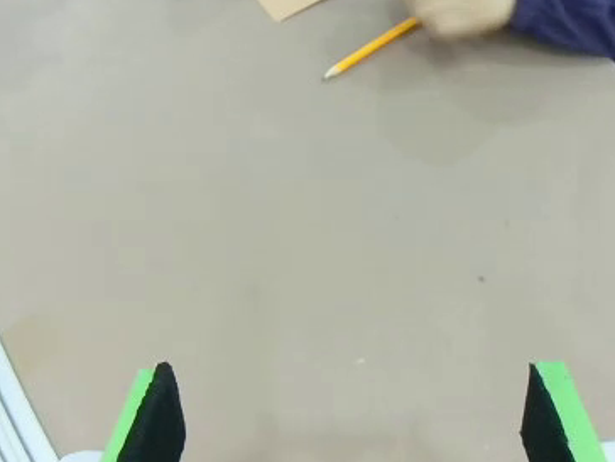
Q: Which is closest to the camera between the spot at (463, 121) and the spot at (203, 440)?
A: the spot at (203, 440)
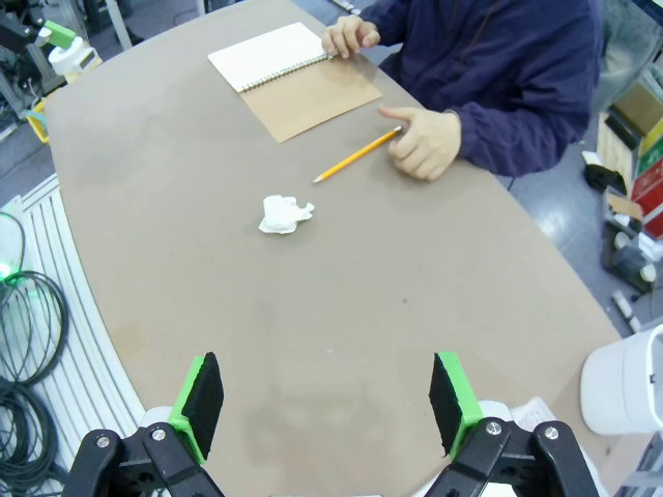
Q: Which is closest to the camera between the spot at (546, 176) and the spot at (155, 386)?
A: the spot at (155, 386)
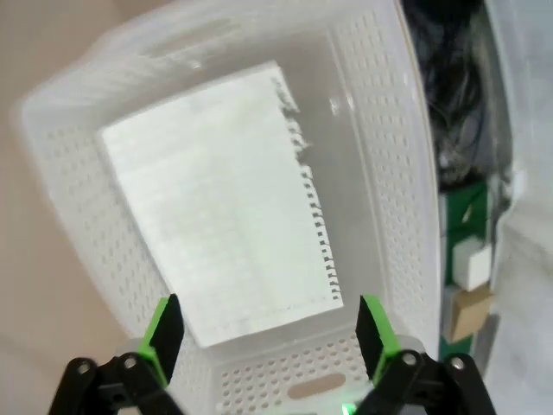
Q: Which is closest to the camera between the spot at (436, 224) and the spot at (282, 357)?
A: the spot at (436, 224)
